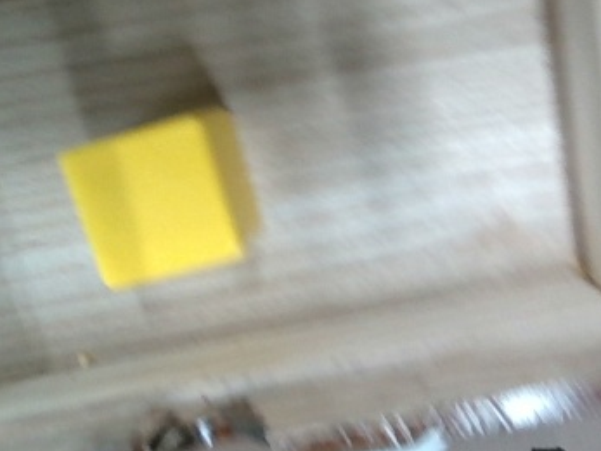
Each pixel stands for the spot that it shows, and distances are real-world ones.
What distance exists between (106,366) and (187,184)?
0.340ft

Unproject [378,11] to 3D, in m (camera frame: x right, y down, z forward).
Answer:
(0.030, -0.081, 0.252)

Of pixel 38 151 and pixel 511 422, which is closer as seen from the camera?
pixel 511 422

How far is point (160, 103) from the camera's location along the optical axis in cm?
26.9

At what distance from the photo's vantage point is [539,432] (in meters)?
0.399

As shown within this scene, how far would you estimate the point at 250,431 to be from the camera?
23.1 centimetres

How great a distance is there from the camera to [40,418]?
0.264 metres

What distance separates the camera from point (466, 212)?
264mm

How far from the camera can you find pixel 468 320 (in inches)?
9.95

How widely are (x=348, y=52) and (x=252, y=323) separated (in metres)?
0.117

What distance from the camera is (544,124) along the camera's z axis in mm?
253

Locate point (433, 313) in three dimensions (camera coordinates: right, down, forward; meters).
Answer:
(0.053, 0.035, 0.262)

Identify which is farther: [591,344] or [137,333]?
[137,333]

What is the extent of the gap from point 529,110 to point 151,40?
0.486 feet

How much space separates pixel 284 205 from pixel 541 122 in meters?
0.107

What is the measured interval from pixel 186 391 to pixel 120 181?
0.082m

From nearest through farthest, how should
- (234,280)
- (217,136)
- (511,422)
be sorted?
(511,422)
(217,136)
(234,280)

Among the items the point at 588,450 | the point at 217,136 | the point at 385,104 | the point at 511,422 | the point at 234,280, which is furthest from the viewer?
the point at 588,450

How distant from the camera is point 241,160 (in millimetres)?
266

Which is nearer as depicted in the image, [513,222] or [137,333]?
[513,222]

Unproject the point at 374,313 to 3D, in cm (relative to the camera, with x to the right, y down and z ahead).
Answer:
(3.1, 3.6, 27.3)

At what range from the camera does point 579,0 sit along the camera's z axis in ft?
0.714
